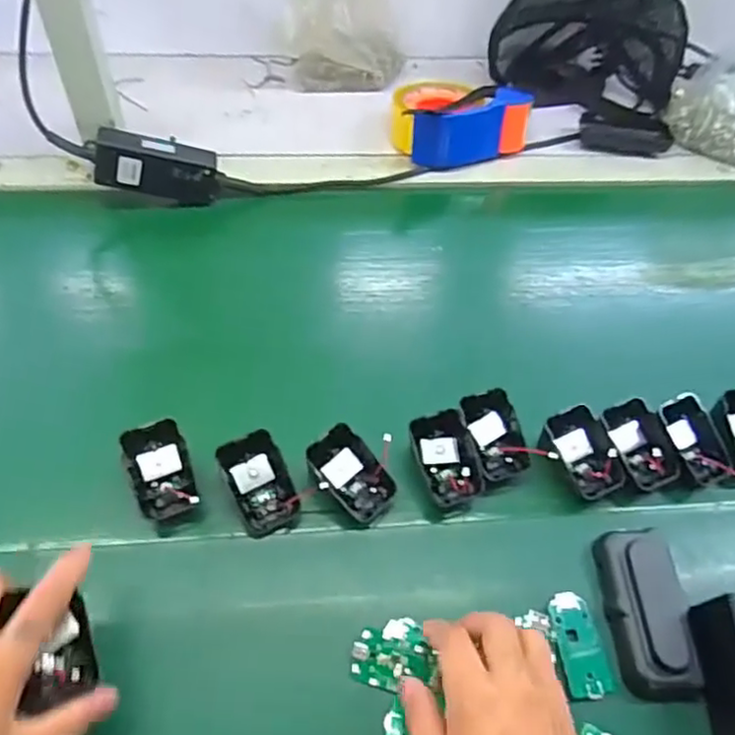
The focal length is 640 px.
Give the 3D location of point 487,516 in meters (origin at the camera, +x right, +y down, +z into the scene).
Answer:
(0.091, 0.114, 0.487)

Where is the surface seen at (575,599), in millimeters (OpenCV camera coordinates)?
(144, 160, 440)

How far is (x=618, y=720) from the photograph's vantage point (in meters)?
0.404

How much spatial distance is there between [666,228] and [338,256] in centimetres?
43.9

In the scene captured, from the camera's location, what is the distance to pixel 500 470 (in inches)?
19.67

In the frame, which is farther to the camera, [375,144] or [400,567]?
[375,144]

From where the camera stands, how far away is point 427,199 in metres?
0.788

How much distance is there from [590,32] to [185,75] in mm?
566

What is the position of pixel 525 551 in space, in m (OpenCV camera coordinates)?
(0.117, 0.136, 0.472)

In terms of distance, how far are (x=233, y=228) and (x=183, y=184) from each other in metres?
0.139

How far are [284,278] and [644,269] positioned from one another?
0.441 metres

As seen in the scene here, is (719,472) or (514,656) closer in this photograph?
(514,656)

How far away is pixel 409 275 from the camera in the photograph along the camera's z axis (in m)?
0.870

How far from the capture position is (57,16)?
1.819ft

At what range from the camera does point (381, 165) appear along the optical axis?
760 mm

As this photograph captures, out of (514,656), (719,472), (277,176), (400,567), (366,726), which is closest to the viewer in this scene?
(514,656)

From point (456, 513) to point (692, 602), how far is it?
0.561 feet

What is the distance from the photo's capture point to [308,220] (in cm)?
79.7

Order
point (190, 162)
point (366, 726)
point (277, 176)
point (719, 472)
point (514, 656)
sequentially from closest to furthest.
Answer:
point (514, 656) → point (366, 726) → point (719, 472) → point (190, 162) → point (277, 176)

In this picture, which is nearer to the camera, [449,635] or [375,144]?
[449,635]

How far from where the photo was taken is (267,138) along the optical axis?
740 mm

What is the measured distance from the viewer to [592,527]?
1.570ft
